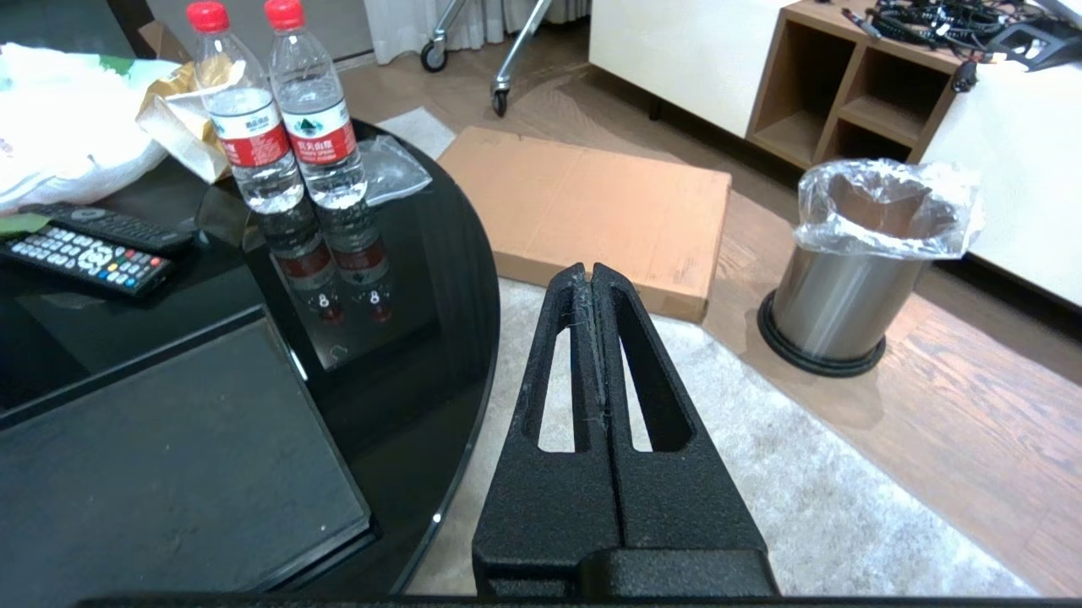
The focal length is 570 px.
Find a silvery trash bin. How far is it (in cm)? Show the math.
Location: (892, 218)
Opposite edges: (835, 376), (903, 164)
Size in pixels = √((903 − 835)² + (376 − 164)²) = 223 px
Real size ≈ 37.4 cm
Depth = focal length × real size / size in pixels = 570 × 37.4 / 223 = 95.6 cm
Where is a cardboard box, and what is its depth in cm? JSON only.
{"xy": [576, 203], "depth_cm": 127.4}
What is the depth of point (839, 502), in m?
0.86
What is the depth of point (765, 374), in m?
1.02
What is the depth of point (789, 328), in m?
1.03
